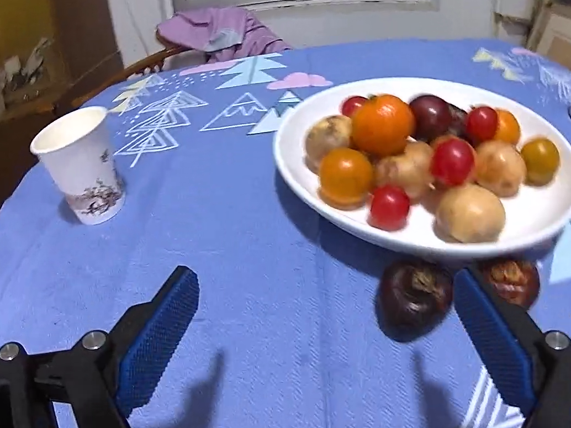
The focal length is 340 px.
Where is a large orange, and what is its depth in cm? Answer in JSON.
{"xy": [384, 122], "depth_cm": 22.4}
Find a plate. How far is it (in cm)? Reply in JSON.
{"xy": [537, 215], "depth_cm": 21.7}
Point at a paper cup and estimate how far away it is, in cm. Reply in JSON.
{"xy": [74, 147], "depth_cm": 20.1}
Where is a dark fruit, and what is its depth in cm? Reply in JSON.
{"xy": [414, 299], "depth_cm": 16.1}
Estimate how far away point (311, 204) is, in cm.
20.0
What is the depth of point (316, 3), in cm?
125.9
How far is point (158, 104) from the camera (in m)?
0.43
